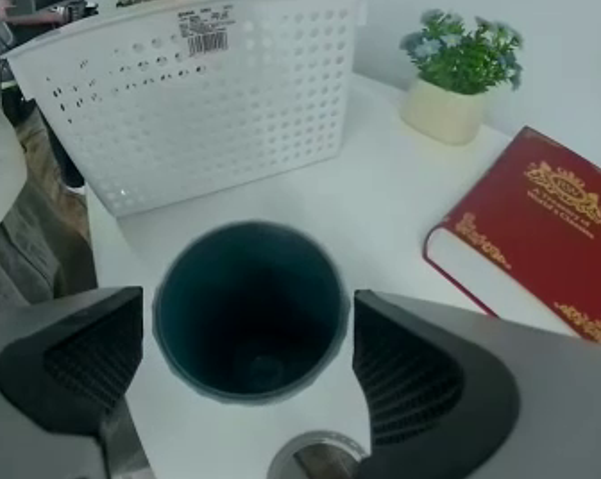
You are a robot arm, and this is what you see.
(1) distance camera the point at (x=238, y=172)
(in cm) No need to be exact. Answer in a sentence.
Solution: From the viewpoint of this photo, the point at (x=238, y=172) is 30 cm away.
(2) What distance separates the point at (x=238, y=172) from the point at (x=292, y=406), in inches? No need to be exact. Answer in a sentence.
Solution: Taking depth into account, the point at (x=238, y=172) and the point at (x=292, y=406) are 9 in apart.
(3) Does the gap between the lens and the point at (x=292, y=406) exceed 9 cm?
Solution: Yep.
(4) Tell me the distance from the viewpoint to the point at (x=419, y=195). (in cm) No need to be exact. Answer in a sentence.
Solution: The distance between the lens and the point at (x=419, y=195) is 32 cm.
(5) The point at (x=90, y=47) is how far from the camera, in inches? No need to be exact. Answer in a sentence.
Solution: The estimated depth of the point at (x=90, y=47) from the camera is 5 in.
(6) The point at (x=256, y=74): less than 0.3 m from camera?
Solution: Yep.
